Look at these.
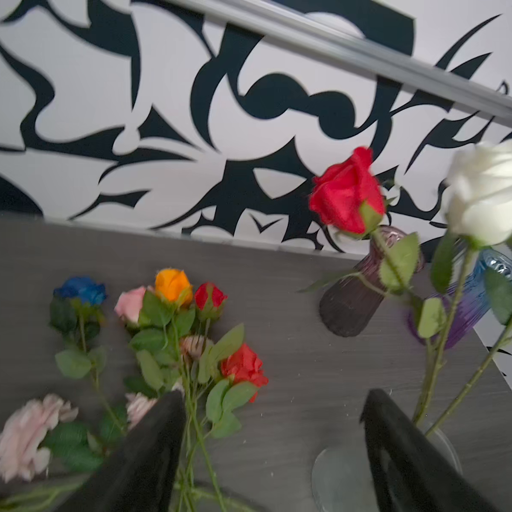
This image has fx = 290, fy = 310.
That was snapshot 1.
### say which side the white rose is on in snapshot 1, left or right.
right

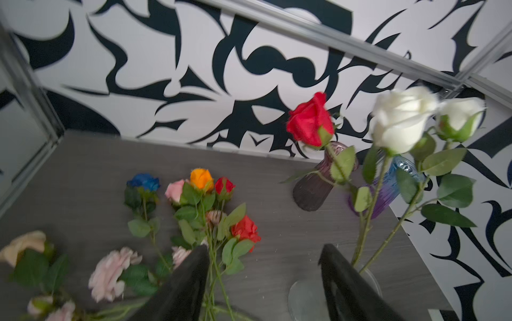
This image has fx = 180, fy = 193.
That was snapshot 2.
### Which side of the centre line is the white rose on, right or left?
right

